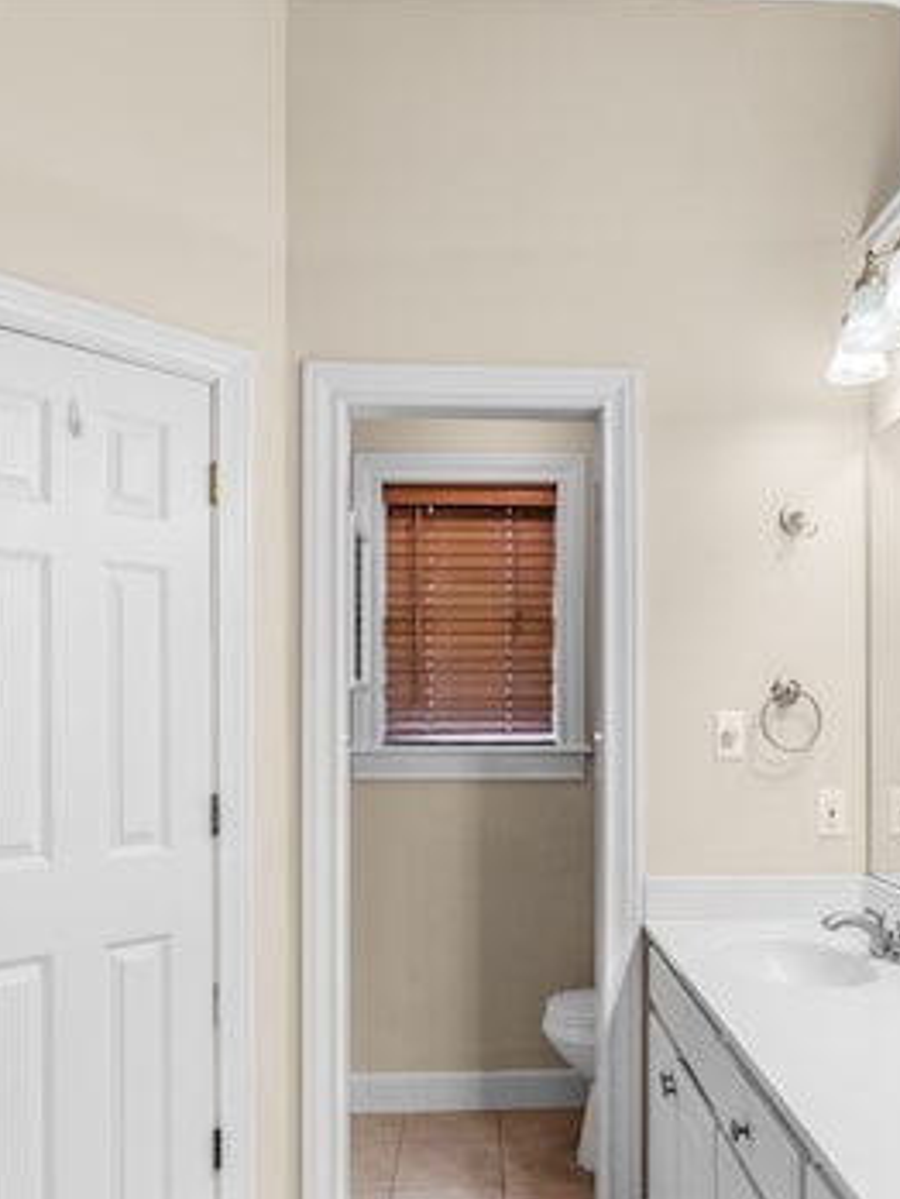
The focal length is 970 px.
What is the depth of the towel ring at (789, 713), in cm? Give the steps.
Edge pixels: (790, 679), (790, 756)
Real size ≈ 18.6 cm
Apparent size = 756 − 679 = 77 px
Depth = focal length × real size ÷ apparent size = 970 × 18.6 ÷ 77 = 234.3 cm
